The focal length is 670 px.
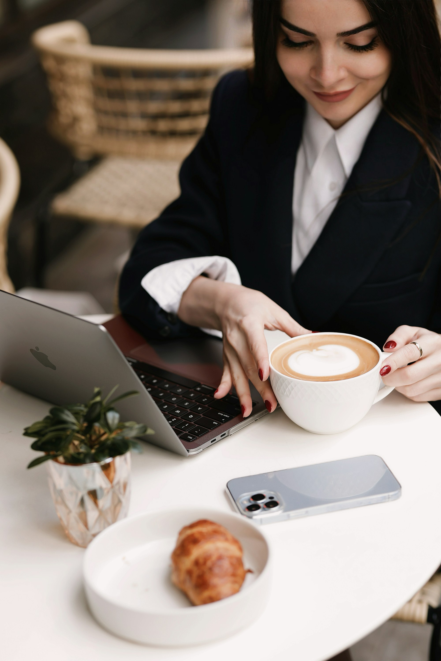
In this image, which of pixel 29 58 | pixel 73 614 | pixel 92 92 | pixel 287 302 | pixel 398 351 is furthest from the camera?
pixel 29 58

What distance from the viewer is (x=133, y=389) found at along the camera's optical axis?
685mm

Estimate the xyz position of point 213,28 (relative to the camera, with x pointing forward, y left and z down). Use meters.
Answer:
(5.51, 0.06, -2.50)

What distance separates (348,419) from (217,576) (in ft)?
1.02

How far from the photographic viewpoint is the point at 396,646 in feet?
4.62

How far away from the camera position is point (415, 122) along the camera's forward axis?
3.66ft

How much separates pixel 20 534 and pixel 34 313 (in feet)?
0.75

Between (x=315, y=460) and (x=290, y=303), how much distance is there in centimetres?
50

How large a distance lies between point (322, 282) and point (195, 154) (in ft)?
1.34

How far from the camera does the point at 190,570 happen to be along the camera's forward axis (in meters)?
0.55

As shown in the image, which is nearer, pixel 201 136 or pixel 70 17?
pixel 201 136

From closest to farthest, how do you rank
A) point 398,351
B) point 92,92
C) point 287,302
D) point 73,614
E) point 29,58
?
point 73,614
point 398,351
point 287,302
point 92,92
point 29,58

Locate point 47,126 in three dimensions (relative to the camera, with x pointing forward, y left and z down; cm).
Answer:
(275, 71, -85)

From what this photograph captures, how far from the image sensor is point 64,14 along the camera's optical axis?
11.8 ft

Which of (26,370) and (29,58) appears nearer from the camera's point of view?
(26,370)

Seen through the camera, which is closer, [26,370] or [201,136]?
[26,370]

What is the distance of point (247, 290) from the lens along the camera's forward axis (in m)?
1.00

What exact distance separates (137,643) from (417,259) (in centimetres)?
84

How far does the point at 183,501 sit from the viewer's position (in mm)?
724

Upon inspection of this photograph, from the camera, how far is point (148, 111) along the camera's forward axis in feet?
7.77

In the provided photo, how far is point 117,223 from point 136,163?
0.46m

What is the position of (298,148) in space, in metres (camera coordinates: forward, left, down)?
(1.24, -0.15, -0.34)

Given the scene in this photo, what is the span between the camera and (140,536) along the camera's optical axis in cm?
62
